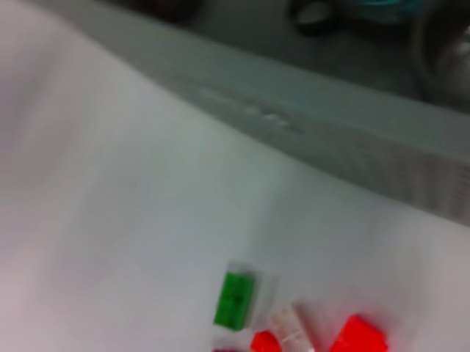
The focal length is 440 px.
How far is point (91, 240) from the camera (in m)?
0.32
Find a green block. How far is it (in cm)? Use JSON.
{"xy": [239, 285], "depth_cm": 26.4}
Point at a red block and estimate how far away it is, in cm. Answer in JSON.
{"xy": [358, 336], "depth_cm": 22.9}
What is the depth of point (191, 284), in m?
0.28
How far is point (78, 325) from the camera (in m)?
0.31
